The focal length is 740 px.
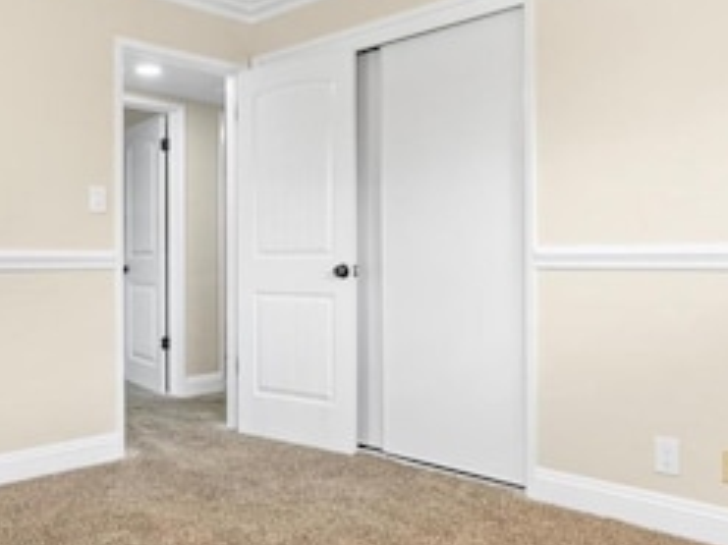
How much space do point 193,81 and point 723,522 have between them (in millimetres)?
3726

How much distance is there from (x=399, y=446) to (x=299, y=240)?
111cm

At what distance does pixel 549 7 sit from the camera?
2.98m

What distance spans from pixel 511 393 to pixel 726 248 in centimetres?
100

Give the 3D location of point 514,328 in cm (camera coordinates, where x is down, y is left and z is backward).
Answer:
(23, -59, -318)

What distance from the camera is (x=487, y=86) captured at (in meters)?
3.23

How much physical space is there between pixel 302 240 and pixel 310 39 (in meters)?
1.04

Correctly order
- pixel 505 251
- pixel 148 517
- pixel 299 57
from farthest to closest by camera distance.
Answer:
pixel 299 57
pixel 505 251
pixel 148 517

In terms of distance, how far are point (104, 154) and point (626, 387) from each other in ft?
7.90

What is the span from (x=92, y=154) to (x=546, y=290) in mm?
2068

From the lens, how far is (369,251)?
368cm

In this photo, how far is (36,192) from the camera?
3.09m

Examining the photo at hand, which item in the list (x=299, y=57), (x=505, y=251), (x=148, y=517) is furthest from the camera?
(x=299, y=57)

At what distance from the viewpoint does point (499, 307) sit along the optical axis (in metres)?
3.22

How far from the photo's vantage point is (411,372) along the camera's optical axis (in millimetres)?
3517

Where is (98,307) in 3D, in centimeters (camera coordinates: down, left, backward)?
(16, 126, -333)

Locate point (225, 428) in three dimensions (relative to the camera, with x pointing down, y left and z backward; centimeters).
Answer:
(86, 80, -407)

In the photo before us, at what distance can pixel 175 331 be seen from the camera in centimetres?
523

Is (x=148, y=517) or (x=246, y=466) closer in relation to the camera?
(x=148, y=517)

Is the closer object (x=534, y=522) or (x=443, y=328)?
(x=534, y=522)

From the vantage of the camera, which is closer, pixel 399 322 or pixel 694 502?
pixel 694 502

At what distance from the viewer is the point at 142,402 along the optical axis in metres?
4.83

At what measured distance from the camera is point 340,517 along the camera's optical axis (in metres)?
2.72
